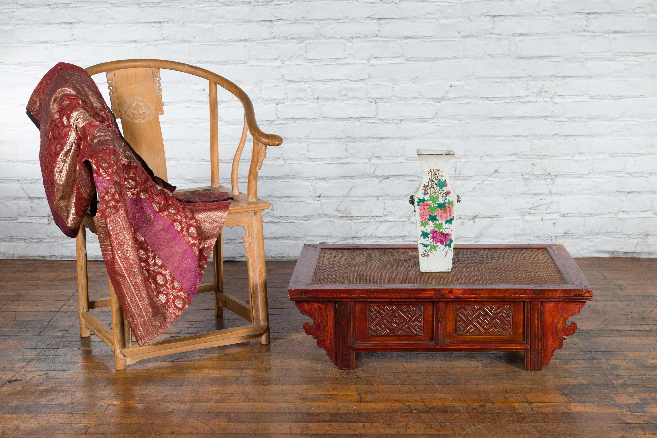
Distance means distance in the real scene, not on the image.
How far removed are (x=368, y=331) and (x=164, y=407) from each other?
632 millimetres

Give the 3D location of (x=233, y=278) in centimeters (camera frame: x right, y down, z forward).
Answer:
(-46, 29, 300)

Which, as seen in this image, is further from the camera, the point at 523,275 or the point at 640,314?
the point at 640,314

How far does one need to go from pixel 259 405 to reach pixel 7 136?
238 centimetres

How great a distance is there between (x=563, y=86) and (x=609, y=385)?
1867mm

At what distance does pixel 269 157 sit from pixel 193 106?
47 cm

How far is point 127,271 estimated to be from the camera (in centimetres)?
179

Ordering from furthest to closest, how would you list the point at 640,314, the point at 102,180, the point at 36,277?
the point at 36,277, the point at 640,314, the point at 102,180

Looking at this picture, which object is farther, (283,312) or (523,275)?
(283,312)

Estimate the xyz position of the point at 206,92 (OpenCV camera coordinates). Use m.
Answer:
(-0.63, -0.66, 3.23)

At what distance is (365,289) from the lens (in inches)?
72.1

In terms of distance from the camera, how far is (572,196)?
330 cm

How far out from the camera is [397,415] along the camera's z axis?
1647mm

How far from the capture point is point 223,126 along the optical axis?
3.24 meters

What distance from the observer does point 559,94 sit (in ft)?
10.6

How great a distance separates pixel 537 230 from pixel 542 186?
24 cm

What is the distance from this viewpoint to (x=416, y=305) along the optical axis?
6.16ft

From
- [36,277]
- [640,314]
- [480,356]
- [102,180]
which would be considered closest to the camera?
[102,180]

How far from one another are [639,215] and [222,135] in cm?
226

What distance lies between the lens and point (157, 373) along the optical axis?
1.94 m

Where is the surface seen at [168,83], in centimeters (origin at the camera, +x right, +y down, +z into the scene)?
(-83, -71, 322)

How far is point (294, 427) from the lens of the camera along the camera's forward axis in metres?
1.60

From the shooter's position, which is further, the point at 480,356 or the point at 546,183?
the point at 546,183
